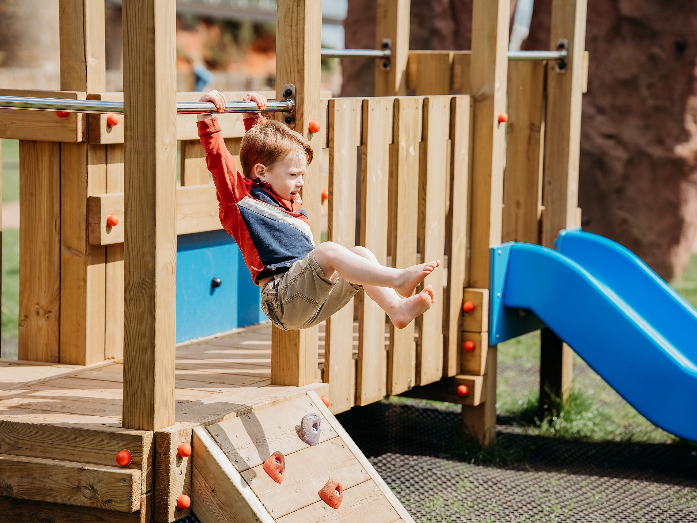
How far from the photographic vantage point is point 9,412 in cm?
657

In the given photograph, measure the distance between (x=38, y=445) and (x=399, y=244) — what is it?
9.64 ft

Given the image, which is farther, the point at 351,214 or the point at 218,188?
the point at 351,214

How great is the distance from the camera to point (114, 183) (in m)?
8.39

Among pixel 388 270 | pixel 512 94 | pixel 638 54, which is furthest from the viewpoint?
pixel 638 54

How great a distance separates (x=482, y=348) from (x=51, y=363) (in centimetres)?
248

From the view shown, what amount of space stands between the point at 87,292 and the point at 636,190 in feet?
42.7

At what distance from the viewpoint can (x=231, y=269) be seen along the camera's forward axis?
9.96m

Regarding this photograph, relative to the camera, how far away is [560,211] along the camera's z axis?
1123 cm

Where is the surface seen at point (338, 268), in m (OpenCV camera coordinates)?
(-0.03, 0.02, 6.17)

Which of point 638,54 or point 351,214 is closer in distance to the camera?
point 351,214

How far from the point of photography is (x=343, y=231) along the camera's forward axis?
805cm

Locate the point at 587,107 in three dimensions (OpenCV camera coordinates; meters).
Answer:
(2.53, -1.63, 20.73)

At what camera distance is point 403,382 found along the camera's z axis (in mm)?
9173

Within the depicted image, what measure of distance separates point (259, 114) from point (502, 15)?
2.80 m

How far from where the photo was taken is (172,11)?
5.79m

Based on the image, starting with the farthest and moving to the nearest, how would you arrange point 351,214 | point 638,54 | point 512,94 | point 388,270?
point 638,54, point 512,94, point 351,214, point 388,270

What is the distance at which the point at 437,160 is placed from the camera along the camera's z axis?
9.21 m

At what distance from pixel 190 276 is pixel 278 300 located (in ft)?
9.86

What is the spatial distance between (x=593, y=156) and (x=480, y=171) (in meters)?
11.2

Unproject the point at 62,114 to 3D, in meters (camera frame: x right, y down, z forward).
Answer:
(-1.16, -0.60, 7.91)

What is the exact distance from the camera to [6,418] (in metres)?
6.41

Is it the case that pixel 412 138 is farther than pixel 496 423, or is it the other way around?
pixel 496 423
